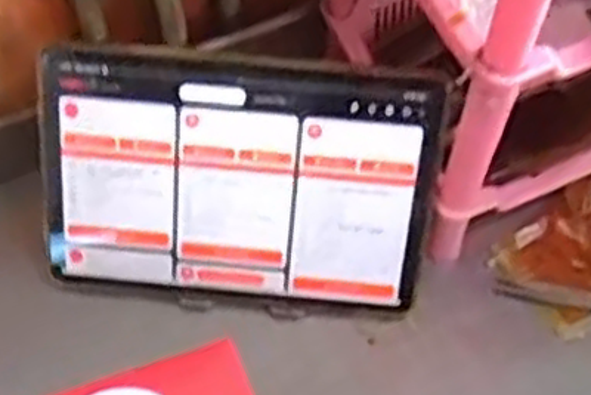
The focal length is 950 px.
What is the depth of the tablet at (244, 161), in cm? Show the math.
Edge pixels: (40, 156), (432, 195)
Physical span ~ 26.0 cm
Span in pixels = sqrt((432 - 40)**2 + (195 - 156)**2) = 394 px
Distance = focal length * physical span / span in pixels = 950 * 26.0 / 394 = 62.7 cm
